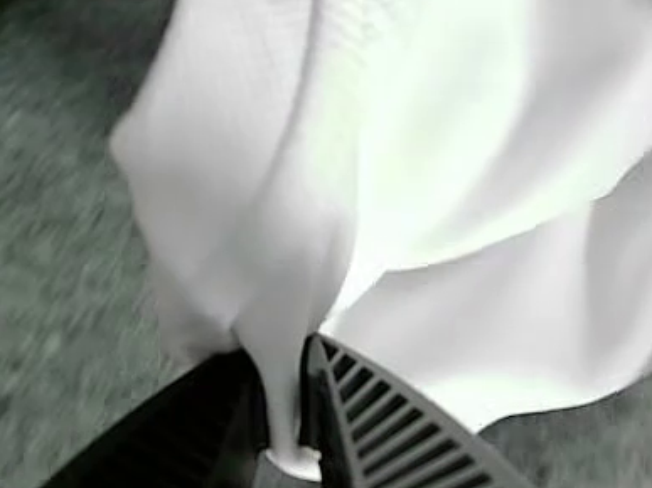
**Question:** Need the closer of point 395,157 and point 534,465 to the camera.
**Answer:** Point 395,157

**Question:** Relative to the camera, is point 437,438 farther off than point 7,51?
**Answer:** No

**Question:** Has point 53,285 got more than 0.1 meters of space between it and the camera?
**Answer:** Yes

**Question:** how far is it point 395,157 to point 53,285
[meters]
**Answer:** 0.101 meters

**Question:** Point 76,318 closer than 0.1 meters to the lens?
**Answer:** No

